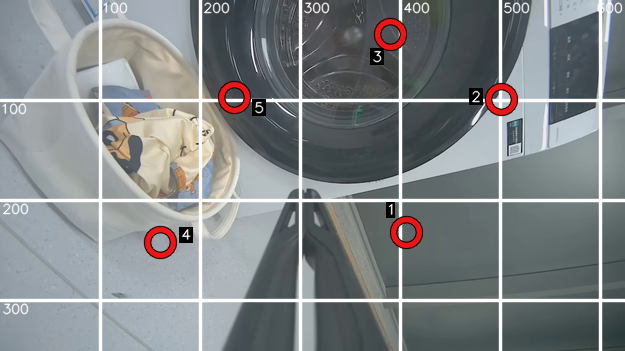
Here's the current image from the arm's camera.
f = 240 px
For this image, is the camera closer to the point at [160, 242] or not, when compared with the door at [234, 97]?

Nope

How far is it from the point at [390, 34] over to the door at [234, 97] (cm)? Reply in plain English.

approx 28.7 cm

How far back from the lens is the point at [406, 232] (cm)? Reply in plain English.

Its depth is about 180.5 cm.

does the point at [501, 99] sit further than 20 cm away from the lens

Yep

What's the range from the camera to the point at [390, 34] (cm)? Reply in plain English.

Roughly 38.7 cm from the viewpoint.

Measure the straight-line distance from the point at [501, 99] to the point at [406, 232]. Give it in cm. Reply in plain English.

Estimated: 158.6 cm.

